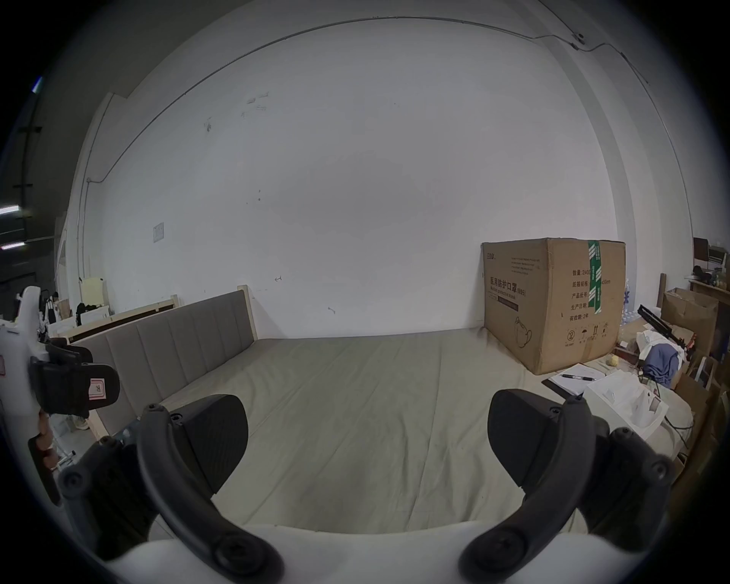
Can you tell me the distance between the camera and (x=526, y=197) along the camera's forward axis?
1011mm

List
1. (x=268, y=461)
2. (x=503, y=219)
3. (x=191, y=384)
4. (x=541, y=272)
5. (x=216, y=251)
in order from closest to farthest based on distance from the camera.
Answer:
1. (x=268, y=461)
2. (x=541, y=272)
3. (x=191, y=384)
4. (x=503, y=219)
5. (x=216, y=251)

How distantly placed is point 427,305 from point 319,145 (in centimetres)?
119.1

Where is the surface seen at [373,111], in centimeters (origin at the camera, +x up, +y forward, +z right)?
(114.0, 105.2, 5.8)

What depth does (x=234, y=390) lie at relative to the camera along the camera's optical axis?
28.63 inches

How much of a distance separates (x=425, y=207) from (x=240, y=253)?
1232 millimetres

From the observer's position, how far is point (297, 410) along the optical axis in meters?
0.618

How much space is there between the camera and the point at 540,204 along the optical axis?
3.275ft

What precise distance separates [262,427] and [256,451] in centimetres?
10.3

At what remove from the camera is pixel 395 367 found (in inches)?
34.00

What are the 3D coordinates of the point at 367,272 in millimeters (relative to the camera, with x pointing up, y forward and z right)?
(115, 1239, 18)

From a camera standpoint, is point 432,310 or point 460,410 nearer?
point 460,410

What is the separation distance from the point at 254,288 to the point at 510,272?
150.4 cm

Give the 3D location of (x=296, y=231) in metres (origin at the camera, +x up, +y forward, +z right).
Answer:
(0.374, 1.250, -0.418)

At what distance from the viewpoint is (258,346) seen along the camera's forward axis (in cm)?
123.5

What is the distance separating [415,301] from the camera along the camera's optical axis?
1231 millimetres

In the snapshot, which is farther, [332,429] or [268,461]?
[332,429]

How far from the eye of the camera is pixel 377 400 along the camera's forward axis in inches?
25.62

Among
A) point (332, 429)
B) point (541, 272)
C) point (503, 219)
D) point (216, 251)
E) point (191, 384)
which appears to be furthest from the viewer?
point (216, 251)

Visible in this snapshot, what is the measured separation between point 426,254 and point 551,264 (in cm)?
70.5

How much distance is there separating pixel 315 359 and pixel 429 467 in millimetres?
747

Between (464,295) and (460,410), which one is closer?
(460,410)

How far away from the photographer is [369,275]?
1.241 metres
